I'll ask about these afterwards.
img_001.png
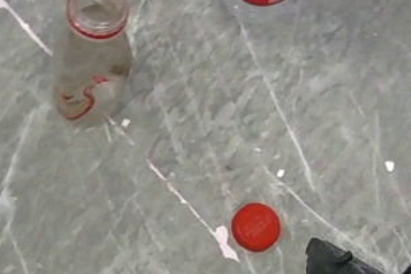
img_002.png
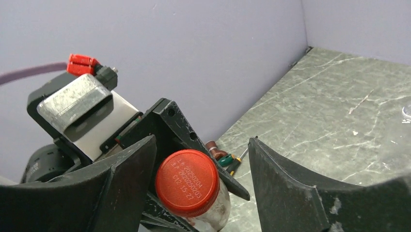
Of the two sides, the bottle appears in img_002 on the right.
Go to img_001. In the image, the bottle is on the left.
